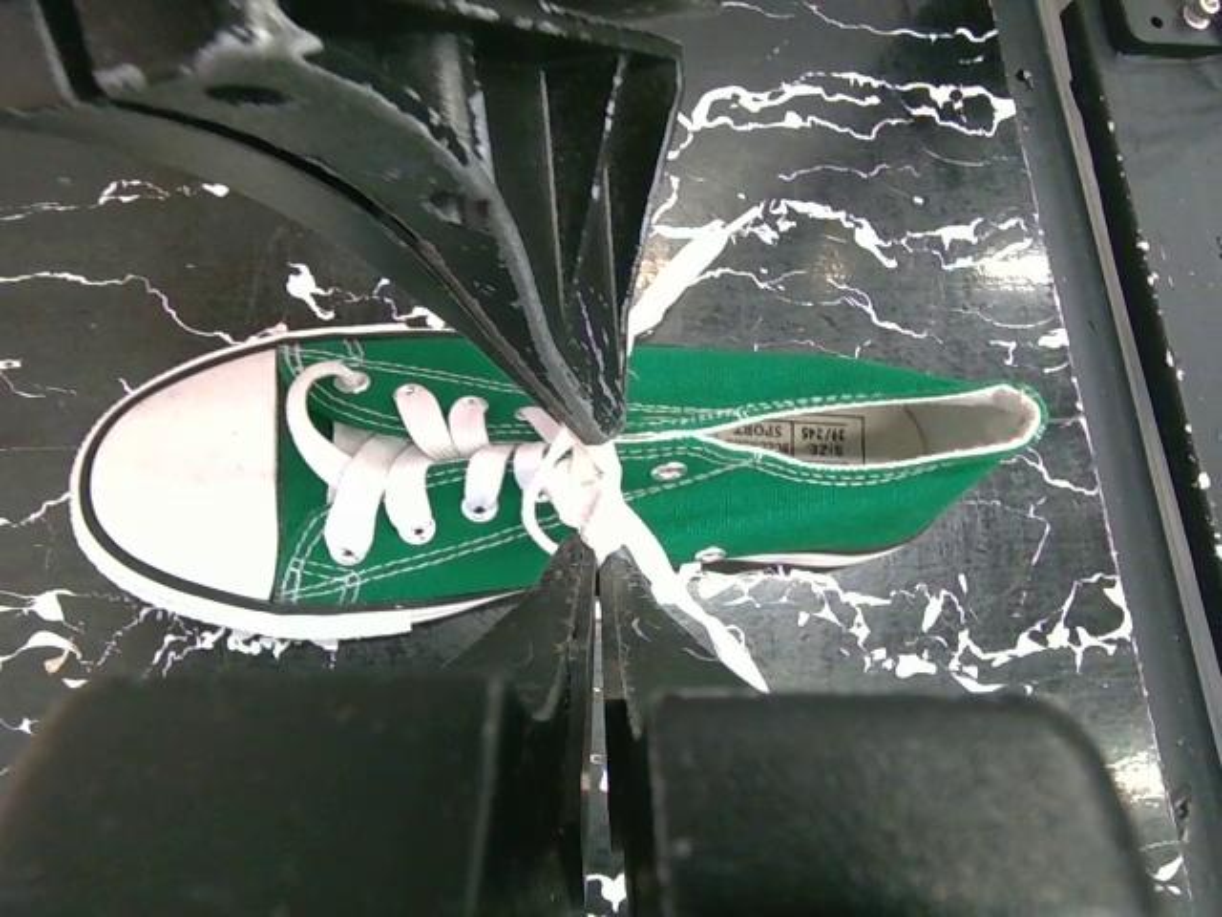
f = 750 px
### the white toe cap how wide
(Unit: inches) Round it.
2

